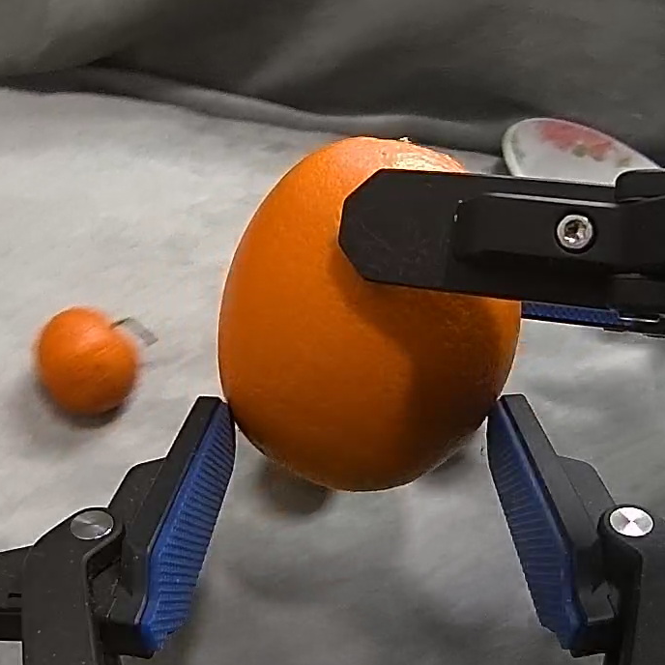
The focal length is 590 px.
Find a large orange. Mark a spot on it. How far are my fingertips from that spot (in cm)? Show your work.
Where the fingertips would meet: pixel (360, 409), depth ≈ 13.1 cm
Large orange: pixel (354, 382), depth ≈ 10.1 cm
Forward = object depth − fingertip depth = 10.1 − 13.1 = -3.0 cm
Right of the fingertips ≈ -0.1 cm
Down from the fingertips ≈ -1.3 cm
Distance = √(forward² + right² + down²) = √((-3.0)² + (-0.1)² + (-1.3)²) = 3.3 cm
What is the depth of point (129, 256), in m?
0.24
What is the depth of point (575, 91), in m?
0.40
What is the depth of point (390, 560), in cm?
17.6
